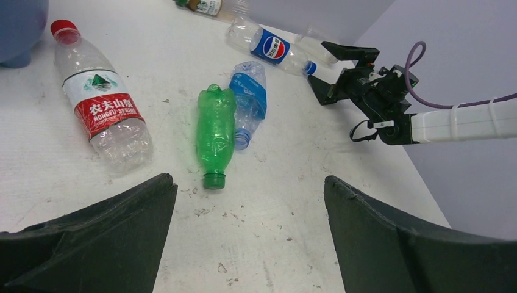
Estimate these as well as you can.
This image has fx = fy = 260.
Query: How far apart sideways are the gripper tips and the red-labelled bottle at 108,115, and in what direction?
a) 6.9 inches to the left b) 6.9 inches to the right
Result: a
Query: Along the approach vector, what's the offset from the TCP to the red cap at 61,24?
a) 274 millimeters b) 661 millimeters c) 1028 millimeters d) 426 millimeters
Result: a
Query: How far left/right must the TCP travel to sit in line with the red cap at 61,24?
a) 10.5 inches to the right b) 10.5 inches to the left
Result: b
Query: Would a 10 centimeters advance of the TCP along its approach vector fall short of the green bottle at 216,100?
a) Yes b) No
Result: a
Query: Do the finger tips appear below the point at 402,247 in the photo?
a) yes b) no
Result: b
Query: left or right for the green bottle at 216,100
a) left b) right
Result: a
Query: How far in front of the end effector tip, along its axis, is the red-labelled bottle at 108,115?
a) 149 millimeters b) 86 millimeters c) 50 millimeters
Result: a
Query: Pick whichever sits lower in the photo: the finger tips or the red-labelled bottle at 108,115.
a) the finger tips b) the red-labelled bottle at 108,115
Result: a
